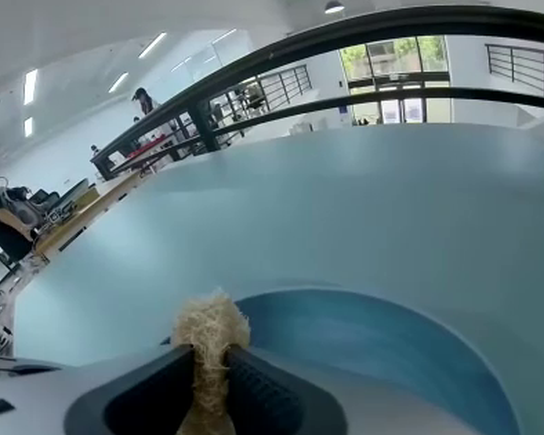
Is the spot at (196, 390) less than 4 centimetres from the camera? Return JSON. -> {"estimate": false}
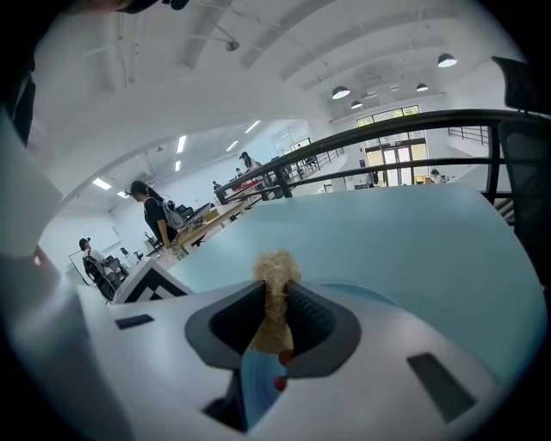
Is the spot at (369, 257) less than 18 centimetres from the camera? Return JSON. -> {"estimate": false}
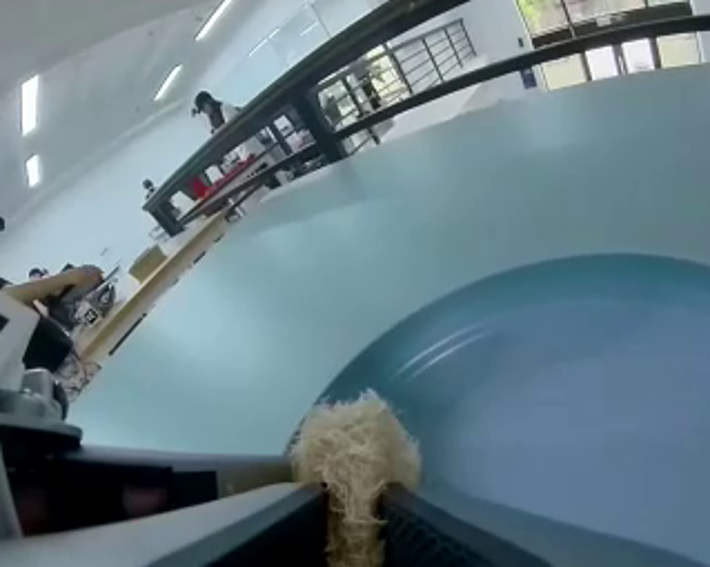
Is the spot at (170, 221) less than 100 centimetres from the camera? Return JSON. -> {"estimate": false}
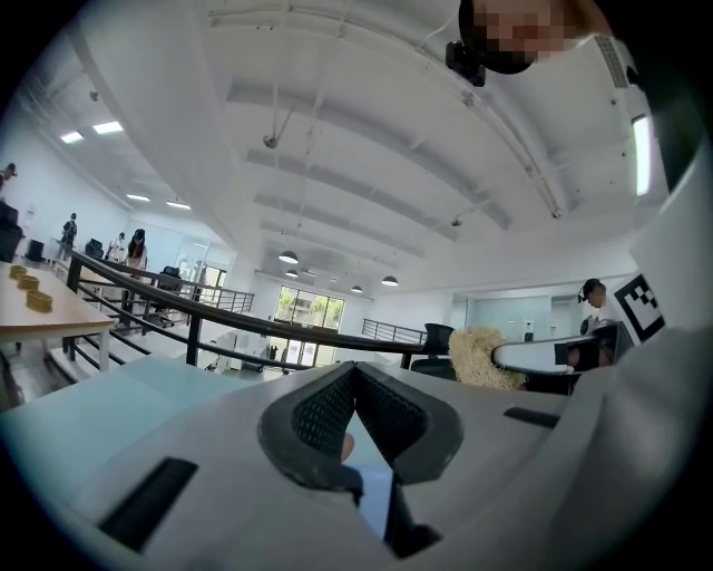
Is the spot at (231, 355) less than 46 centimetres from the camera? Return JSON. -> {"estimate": false}
